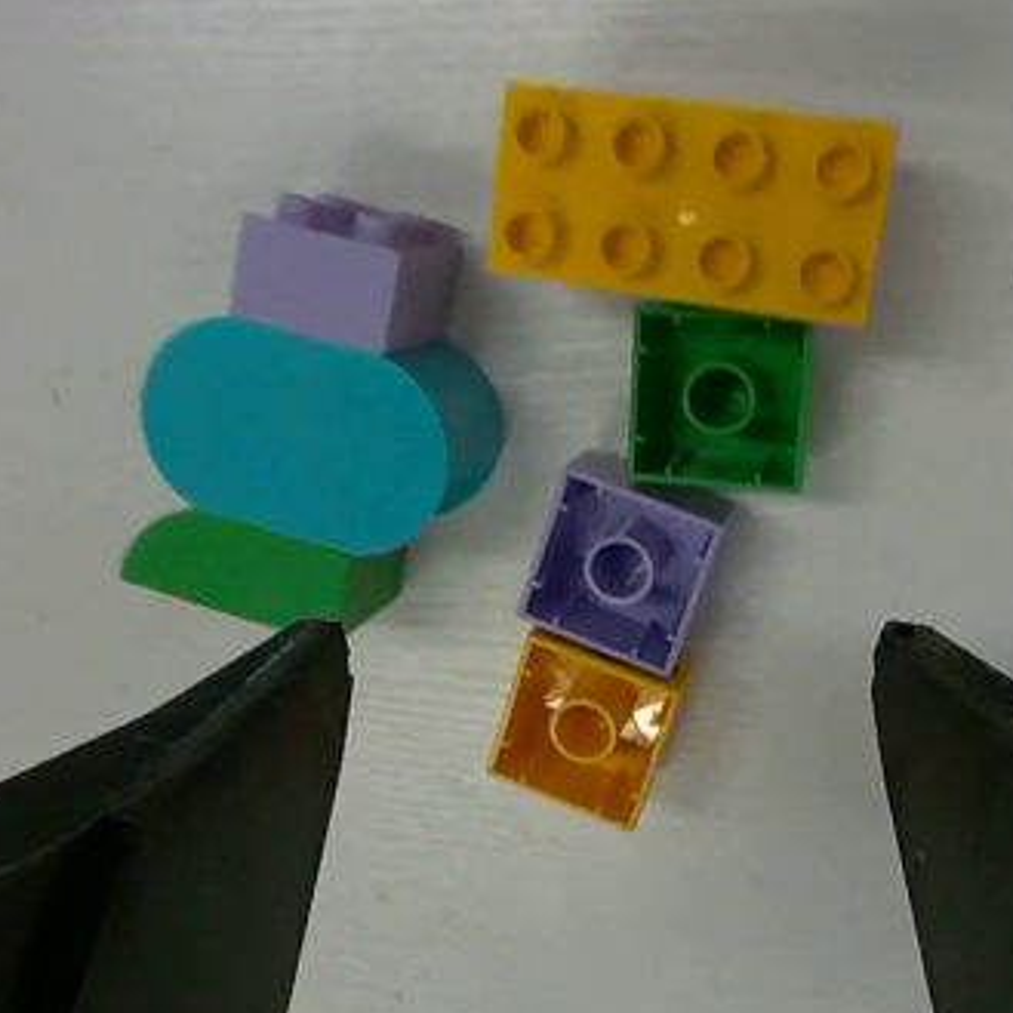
Q: If someone who confuses left with right were asked to point at the object on the left here, which would they point at, the small orange lego at column 586, row 731 or the lilac four-stud brick at column 330, row 269?
A: the small orange lego
Q: Which direction would be a mistaken instruction for sliding from the lilac four-stud brick at column 330, row 269 over to the green brick at column 722, row 380 in this image, left or right?
A: left
Q: Wiping the photo from its left edge toward its right edge, which gets reached sooner, the rounded teal lego at column 284, row 432 or the green brick at column 722, row 380?
A: the rounded teal lego
